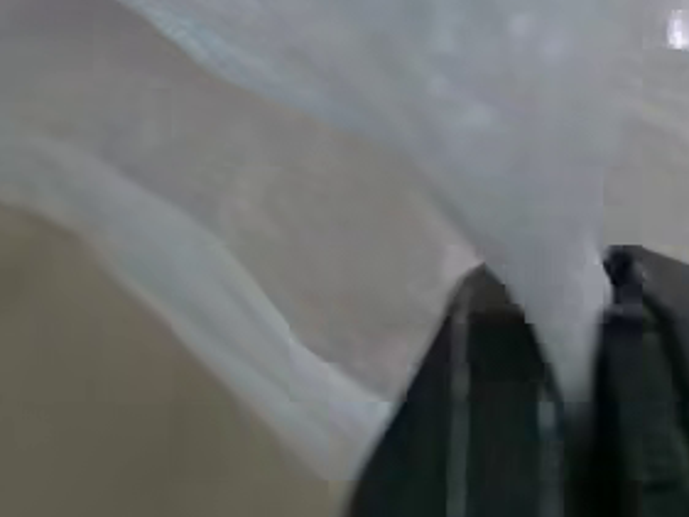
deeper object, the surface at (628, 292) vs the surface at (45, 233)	surface at (45, 233)
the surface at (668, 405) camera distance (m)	0.064
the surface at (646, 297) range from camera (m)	0.072
